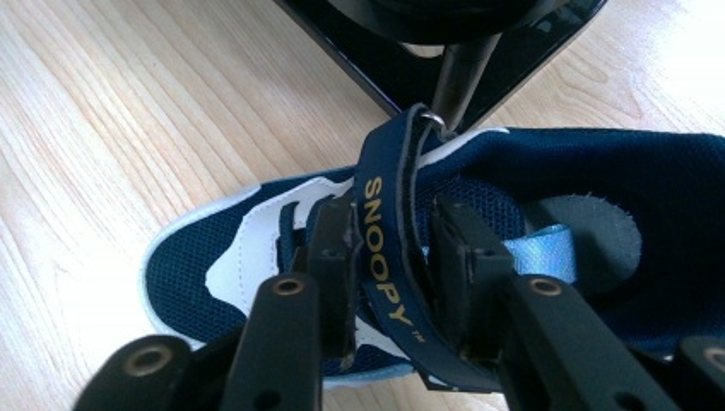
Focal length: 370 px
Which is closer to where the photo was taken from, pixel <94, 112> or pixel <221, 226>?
Should be pixel <221, 226>.
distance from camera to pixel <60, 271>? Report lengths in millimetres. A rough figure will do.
Somewhere near 193 millimetres.
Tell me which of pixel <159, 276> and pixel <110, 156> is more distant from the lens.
Pixel <110, 156> is further away.
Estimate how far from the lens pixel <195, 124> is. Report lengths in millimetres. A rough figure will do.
Maybe 205 millimetres.
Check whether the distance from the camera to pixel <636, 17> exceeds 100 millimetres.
yes
